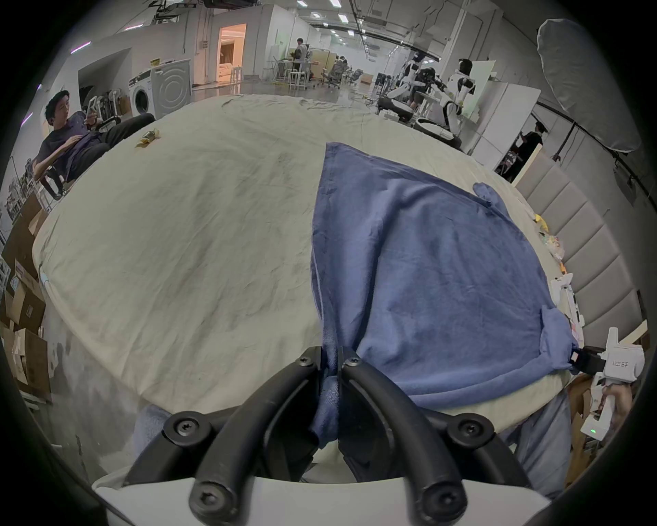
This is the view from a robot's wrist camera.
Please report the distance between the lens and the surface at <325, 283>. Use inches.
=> 7.4 in from the camera.
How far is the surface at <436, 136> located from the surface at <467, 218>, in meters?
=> That's roughly 2.611 m.
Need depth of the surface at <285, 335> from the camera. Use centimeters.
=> The camera is 16.0 cm from the surface at <285, 335>.
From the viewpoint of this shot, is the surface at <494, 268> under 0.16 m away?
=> No.
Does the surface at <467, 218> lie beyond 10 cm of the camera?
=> Yes.
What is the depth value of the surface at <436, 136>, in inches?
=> 79.5 in.
